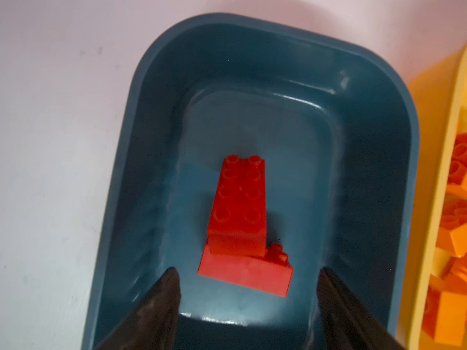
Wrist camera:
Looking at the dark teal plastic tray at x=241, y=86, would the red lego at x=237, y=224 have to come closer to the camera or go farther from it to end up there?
farther

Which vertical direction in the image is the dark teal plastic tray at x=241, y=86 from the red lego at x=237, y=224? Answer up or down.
up

